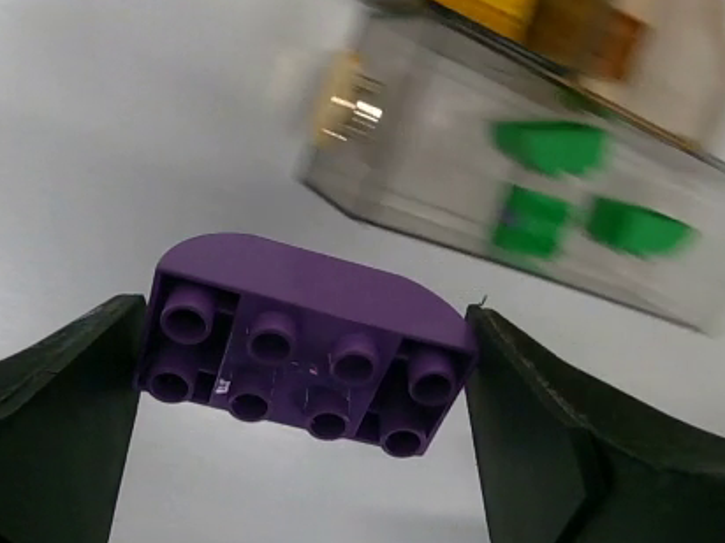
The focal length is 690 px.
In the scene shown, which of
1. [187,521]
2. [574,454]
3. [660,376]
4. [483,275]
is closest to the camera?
[574,454]

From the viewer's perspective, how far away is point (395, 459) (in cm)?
39.1

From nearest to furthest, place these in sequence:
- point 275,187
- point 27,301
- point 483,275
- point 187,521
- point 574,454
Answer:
point 574,454
point 27,301
point 275,187
point 187,521
point 483,275

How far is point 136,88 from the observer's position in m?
0.268

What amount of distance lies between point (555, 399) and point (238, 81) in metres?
0.228

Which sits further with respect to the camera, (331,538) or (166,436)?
(331,538)

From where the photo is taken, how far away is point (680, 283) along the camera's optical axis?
0.447 metres

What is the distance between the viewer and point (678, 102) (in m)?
0.399

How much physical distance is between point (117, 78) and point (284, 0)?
0.249 ft

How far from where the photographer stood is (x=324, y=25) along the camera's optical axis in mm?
293

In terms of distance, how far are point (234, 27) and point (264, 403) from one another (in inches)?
7.54

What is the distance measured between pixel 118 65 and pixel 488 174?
186 mm

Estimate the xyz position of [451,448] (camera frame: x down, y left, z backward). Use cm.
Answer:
(10.2, -5.1, -40.7)

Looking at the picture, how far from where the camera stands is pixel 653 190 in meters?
0.410

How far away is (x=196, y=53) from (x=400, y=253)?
13.9 centimetres

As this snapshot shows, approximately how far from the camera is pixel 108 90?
26.4 centimetres

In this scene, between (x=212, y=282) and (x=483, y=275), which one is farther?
(x=483, y=275)

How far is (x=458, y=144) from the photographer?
341 mm

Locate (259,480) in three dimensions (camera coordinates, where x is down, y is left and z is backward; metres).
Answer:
(0.107, 0.053, -0.356)

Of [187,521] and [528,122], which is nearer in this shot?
[528,122]

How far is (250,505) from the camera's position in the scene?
0.359 m

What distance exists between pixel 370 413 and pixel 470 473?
29.8 cm

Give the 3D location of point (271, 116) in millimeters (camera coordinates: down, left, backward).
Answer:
(-67, 39, -296)
